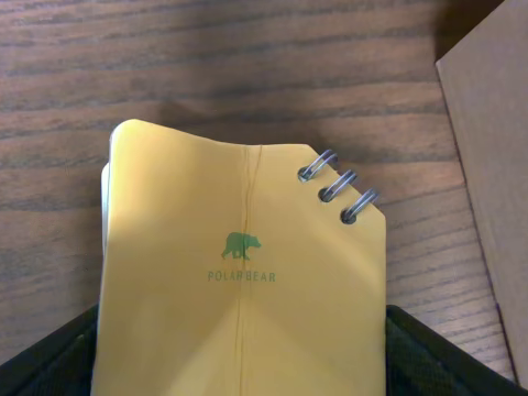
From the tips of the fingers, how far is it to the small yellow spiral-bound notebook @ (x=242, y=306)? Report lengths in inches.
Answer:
0.5 inches
